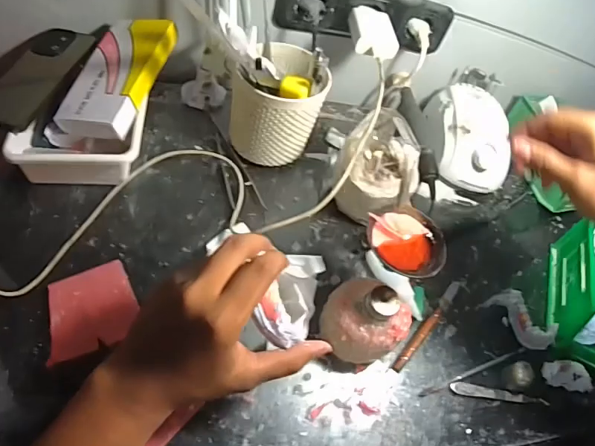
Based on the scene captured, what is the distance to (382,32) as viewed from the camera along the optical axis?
19.30 inches

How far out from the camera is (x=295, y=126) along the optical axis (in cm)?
47.4

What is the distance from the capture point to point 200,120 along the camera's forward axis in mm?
528

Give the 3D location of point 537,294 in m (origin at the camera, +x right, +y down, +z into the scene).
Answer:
(0.300, 0.086, 0.511)

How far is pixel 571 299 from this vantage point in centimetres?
46.9

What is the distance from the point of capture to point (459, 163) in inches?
21.50

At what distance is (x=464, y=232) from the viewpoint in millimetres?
533

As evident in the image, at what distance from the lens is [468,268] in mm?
508

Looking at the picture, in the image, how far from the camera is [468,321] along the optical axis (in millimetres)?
468

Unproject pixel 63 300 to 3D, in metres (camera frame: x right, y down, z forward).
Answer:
(-0.213, 0.069, 0.374)

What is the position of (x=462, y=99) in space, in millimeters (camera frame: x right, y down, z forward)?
(215, -162, 554)

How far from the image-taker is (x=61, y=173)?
426mm
